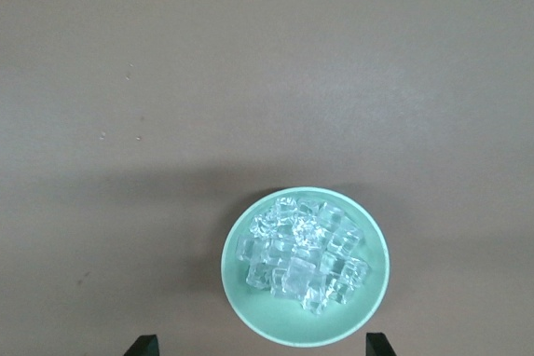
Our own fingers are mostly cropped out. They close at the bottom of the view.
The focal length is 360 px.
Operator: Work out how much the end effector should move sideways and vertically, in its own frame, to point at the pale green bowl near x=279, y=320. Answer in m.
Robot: 0.006 right and 0.054 down
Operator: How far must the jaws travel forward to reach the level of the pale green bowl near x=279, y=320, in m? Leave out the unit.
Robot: 0.146
